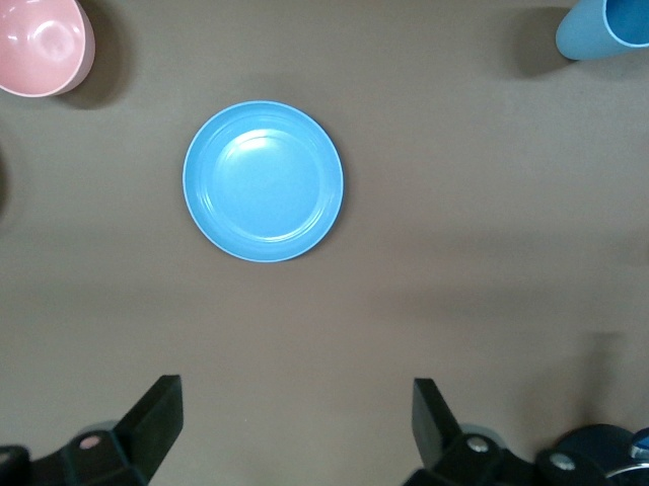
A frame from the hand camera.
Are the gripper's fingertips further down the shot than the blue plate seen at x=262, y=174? yes
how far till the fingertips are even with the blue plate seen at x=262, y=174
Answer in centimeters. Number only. 35.2
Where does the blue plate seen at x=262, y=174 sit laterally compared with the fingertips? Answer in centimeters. 6.9 to the left
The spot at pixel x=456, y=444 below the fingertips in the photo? yes
